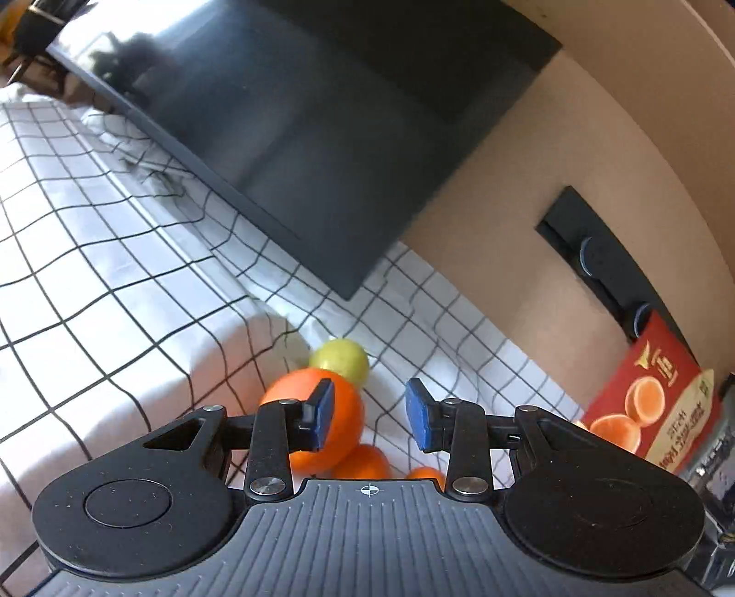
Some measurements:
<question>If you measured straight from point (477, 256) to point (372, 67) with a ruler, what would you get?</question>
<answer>27.1cm</answer>
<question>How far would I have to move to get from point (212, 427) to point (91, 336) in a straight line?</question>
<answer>12.5cm</answer>
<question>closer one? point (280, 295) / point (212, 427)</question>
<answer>point (212, 427)</answer>
